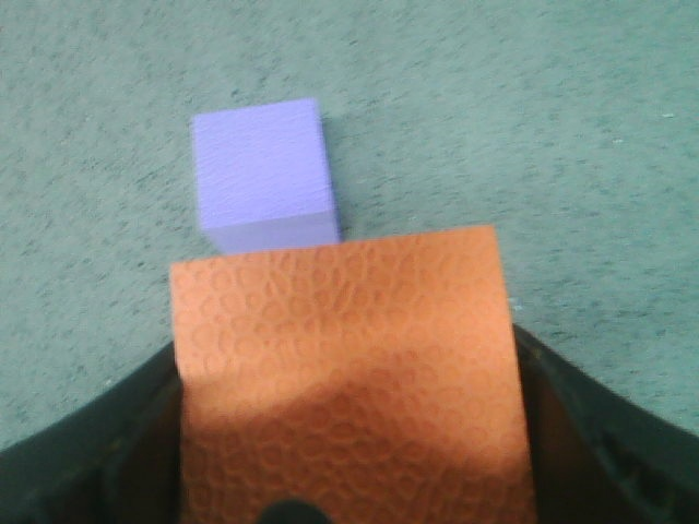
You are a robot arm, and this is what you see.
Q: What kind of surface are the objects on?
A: A speckled grey-green surface
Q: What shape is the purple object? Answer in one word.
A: Cube
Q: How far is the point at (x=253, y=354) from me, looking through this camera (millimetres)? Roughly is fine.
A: Approximately 94 mm.
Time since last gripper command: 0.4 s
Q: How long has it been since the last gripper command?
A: 0.4 seconds
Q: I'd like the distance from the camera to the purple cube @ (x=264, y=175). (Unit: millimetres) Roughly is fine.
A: Approximately 245 mm.
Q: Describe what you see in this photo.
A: A large orange block with a bumpy, dimpled texture fills the lower middle of the view, with dark, blurry gripper fingers on either side of it. A smooth purple cube sits just beyond it on a speckled grey-green surface.
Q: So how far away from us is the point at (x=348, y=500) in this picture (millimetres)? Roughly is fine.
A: Approximately 90 mm.
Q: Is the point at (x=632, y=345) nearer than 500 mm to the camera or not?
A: Yes.
